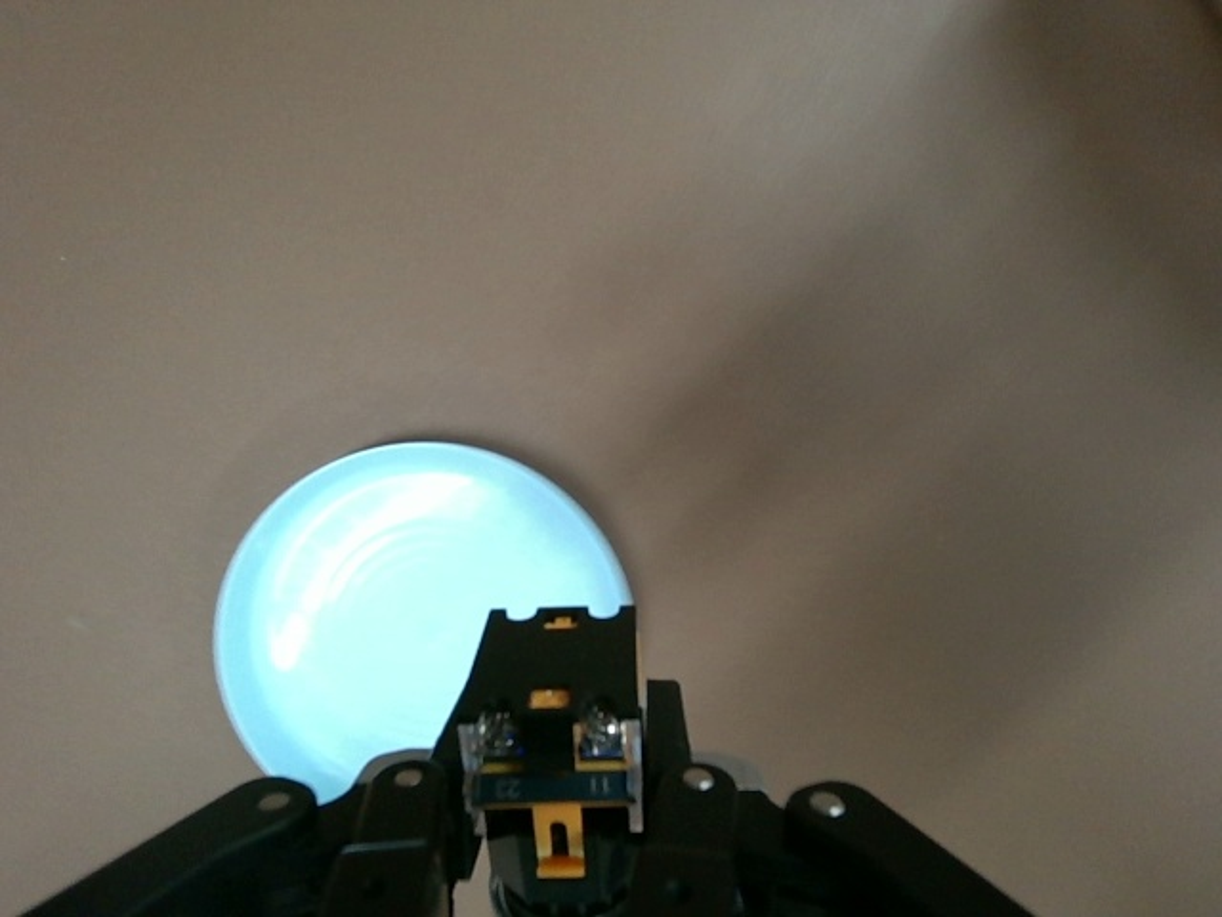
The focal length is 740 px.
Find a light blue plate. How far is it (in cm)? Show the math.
Position in the image: (363, 587)
Opposite edges: (229, 713), (546, 481)
Apparent size = √((546 − 229)² + (713 − 481)²) = 393 px
Real size ≈ 17.7 cm
Distance = focal length × real size ÷ apparent size = 740 × 17.7 ÷ 393 = 33.3 cm
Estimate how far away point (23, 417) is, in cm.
32.9
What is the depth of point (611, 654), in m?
0.14
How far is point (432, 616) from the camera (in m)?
0.34
